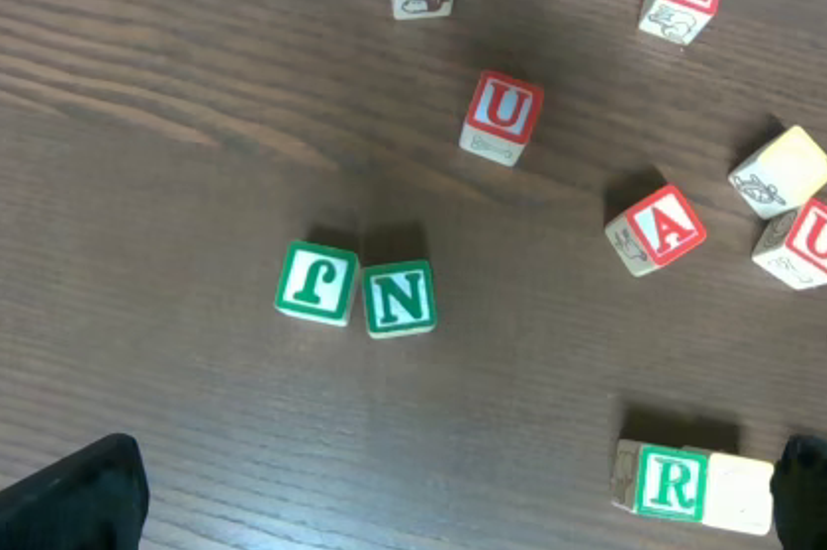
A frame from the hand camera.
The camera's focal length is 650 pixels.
Knock the green-edged cube at pixel column 657, row 473 into the green-faced cube at pixel column 319, row 268: which way does the green-faced cube at pixel column 319, row 268 go on camera, left or right?
left
Is it wrong to say the green-edged cube at pixel column 657, row 473 isn't to the left of the green-faced cube at pixel column 319, row 268?
no
